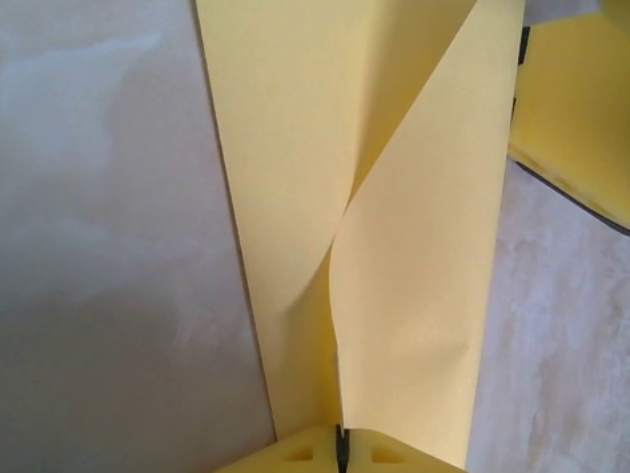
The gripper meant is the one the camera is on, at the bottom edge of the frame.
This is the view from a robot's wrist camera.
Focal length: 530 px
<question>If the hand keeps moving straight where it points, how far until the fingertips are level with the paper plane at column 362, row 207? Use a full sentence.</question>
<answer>The fingertips would draw even with the paper plane at column 362, row 207 after a forward move of 2.3 centimetres.</answer>
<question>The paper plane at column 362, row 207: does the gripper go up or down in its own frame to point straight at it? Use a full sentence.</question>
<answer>In gripper coordinates, pointing straight at the paper plane at column 362, row 207 requires the gripper to move up.</answer>
